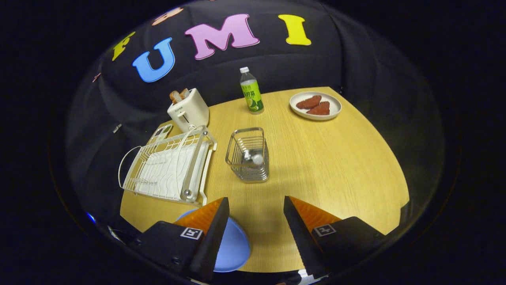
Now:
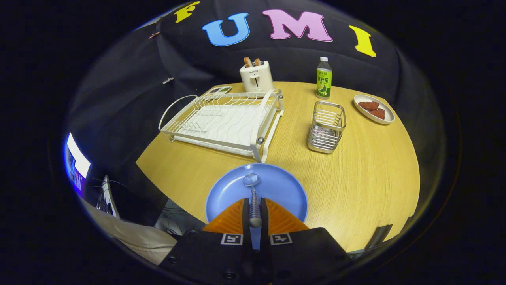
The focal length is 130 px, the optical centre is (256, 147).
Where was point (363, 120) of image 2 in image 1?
[304, 124]
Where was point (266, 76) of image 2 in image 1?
[192, 109]
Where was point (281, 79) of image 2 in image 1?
[217, 102]
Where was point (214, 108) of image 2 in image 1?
[159, 155]
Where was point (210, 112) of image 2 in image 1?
[156, 160]
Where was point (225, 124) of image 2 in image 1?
[168, 170]
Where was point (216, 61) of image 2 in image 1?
[153, 99]
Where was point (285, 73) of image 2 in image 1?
[220, 92]
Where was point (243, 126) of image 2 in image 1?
[182, 170]
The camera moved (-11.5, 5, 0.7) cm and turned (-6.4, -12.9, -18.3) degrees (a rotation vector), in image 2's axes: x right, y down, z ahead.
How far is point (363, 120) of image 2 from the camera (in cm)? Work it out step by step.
Match in image 1: (304, 124)
Lens distortion: too large to triangulate
Estimated depth ≈ 32.7 cm
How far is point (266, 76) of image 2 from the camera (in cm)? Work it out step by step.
Match in image 1: (192, 109)
Lens distortion: too large to triangulate
Estimated depth ≈ 43.6 cm
